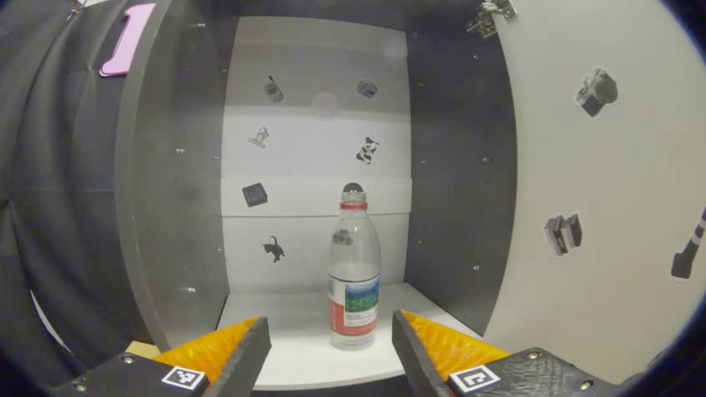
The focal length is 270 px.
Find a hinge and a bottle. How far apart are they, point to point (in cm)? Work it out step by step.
Hinge: pixel (488, 31), depth ≈ 25.4 cm
Bottle: pixel (354, 268), depth ≈ 27.4 cm
Difference across the image ≈ 38.1 cm
Depth difference = 27.4 - 25.4 = 2.0 cm
Distance = √(difference across the image² + depth difference²) = √(38.1² + 2.0²) = 38.2 cm
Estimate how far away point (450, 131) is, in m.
0.39
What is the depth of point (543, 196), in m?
0.21
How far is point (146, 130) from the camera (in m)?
0.17
